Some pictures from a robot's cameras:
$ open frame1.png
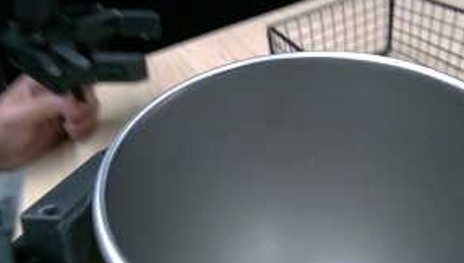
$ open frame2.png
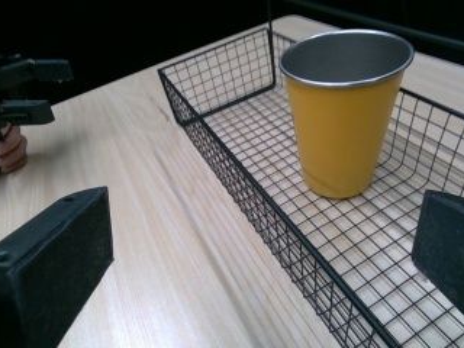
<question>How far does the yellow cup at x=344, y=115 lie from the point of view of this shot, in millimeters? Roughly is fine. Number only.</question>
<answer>198</answer>
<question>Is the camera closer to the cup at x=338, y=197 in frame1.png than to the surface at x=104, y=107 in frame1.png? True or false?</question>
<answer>true</answer>
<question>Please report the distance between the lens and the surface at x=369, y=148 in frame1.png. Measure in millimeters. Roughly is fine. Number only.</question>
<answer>93</answer>
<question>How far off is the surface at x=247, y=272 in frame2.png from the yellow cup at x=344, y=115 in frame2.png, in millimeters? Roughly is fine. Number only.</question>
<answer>131</answer>
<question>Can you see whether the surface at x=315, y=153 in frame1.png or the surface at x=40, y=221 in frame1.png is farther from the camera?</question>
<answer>surface at x=315, y=153 in frame1.png</answer>
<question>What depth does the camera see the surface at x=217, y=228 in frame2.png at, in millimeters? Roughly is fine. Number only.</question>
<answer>272</answer>
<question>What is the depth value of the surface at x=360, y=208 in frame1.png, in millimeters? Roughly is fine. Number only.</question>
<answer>98</answer>
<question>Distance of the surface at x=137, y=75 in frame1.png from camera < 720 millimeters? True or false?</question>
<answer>true</answer>
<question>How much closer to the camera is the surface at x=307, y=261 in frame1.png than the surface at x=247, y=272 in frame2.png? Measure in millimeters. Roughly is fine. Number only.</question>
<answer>125</answer>
